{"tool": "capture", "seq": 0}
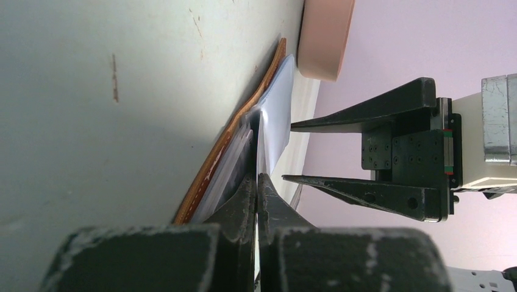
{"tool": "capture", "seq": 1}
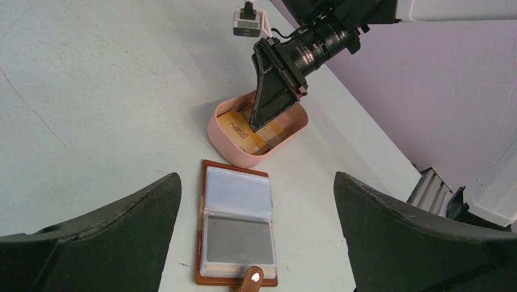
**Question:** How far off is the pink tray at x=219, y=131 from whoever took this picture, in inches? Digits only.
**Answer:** 14.4

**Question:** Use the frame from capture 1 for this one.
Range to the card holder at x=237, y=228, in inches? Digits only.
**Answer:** 12.7

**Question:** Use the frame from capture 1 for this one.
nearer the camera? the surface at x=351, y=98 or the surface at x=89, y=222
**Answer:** surface at x=89, y=222

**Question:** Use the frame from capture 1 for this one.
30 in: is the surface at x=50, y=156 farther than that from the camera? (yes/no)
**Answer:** No

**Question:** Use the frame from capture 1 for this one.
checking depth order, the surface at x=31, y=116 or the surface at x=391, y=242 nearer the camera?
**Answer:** surface at x=391, y=242

